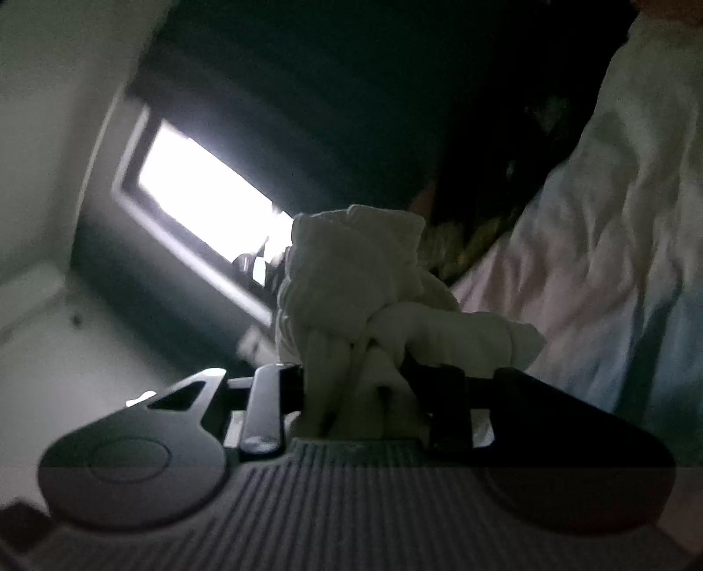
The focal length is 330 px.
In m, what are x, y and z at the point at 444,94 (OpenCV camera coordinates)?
(0.379, -0.807, 1.257)

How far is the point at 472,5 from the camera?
1.064 m

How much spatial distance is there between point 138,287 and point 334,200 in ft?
4.965

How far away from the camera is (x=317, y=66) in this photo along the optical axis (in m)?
1.295

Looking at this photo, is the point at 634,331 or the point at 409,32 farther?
the point at 409,32

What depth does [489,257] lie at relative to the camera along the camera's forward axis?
0.523 metres

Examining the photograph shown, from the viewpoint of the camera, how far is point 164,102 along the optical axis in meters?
1.403

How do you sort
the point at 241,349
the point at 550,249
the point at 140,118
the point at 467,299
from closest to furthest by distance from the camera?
the point at 550,249
the point at 467,299
the point at 241,349
the point at 140,118

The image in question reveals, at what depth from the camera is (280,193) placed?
152.6cm

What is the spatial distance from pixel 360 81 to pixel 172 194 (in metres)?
1.320

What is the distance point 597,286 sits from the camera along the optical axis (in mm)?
296

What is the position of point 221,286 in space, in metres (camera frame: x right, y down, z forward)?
(-0.864, 0.058, 1.941)

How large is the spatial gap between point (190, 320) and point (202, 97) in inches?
54.46

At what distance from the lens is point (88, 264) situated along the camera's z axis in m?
1.840

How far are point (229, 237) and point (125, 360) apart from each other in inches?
46.01

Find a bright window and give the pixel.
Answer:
(198, 185)

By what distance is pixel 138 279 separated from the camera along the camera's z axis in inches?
73.81

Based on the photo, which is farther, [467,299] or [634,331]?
[467,299]
